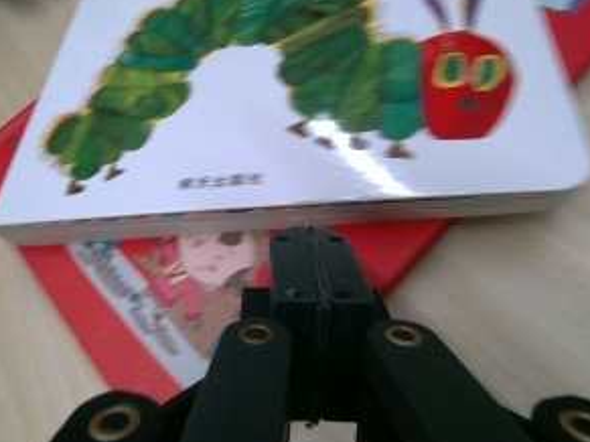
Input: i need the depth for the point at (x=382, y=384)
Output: Depth: 62 millimeters.
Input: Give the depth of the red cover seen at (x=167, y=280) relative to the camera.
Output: Somewhere near 132 millimeters.
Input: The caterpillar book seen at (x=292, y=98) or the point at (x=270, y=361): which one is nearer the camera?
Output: That would be the point at (x=270, y=361).
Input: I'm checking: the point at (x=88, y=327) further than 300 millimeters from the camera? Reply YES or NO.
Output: NO
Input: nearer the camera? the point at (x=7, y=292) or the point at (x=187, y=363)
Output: The point at (x=187, y=363) is in front.
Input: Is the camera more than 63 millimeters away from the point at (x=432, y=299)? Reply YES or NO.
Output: YES
